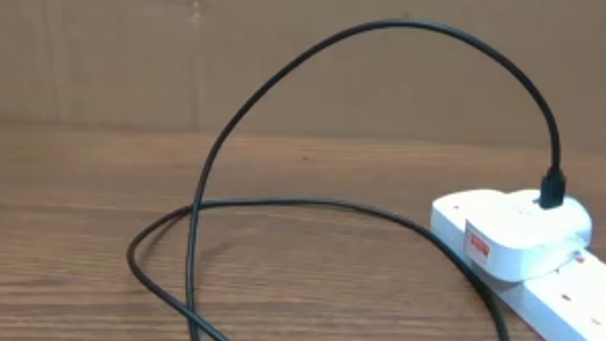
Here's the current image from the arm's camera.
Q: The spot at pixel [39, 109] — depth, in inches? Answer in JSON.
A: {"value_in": 26.0}
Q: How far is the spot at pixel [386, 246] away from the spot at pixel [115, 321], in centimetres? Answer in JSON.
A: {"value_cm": 19.1}
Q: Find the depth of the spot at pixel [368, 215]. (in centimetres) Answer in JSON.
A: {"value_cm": 50.5}
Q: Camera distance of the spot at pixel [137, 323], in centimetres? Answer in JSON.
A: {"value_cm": 39.0}
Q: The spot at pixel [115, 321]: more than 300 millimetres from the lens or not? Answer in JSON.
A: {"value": true}
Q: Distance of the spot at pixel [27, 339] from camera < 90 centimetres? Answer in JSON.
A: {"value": true}
